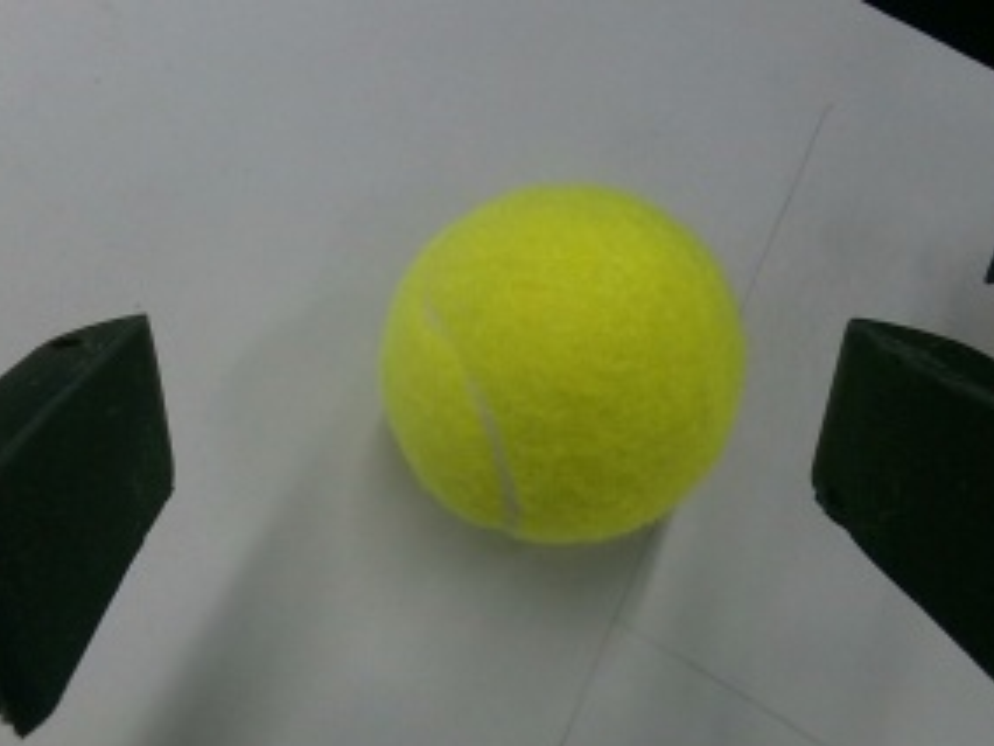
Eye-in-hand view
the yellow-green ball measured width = 6.2 centimeters
